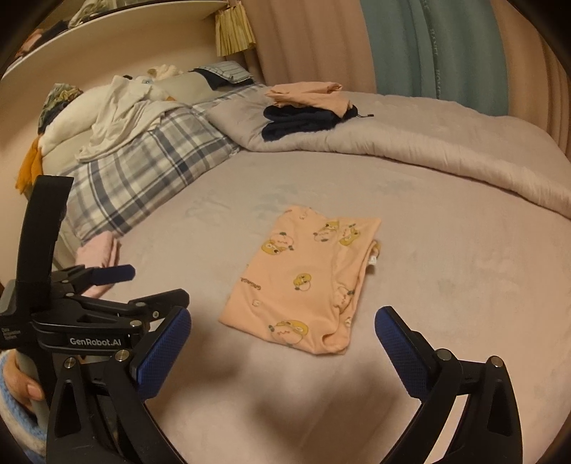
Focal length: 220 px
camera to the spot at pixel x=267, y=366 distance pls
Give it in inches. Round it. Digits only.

9

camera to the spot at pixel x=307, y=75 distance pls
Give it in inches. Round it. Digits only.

44

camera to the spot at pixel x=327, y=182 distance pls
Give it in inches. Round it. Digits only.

20

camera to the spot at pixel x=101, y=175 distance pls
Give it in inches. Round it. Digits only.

19

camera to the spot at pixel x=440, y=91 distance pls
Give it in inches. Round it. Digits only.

30

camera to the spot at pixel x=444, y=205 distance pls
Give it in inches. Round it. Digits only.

14

